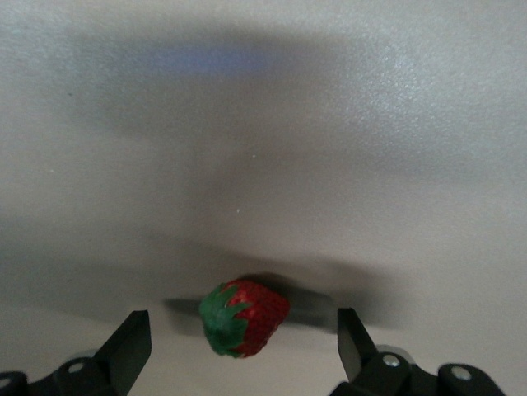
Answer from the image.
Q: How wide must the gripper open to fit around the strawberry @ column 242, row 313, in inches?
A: Approximately 1.2 in
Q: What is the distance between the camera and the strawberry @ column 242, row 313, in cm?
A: Approximately 12.8 cm
